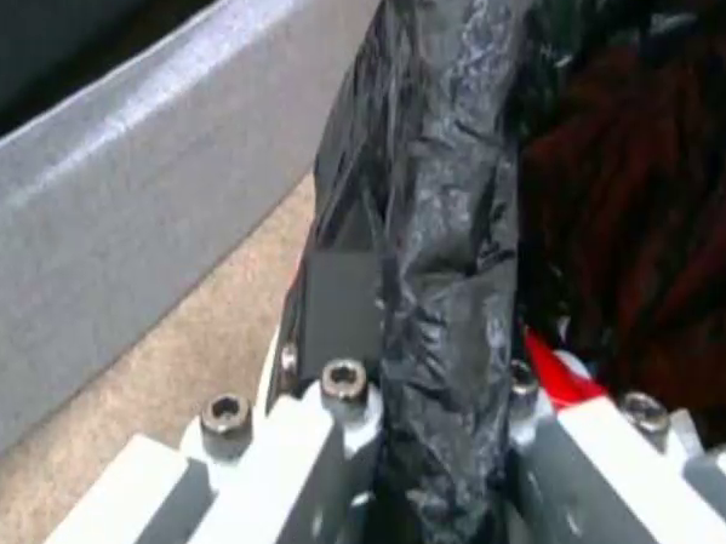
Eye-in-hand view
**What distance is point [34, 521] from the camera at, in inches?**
17.7 in, roughly.

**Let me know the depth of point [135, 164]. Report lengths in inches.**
That's 17.4 in.

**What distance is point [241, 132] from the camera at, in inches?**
The camera is 20.7 in from point [241, 132].

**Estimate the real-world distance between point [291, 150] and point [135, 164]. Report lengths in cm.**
Estimated: 19.4 cm.

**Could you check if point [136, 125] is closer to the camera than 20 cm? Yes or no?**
No

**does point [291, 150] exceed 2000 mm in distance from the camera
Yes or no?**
No

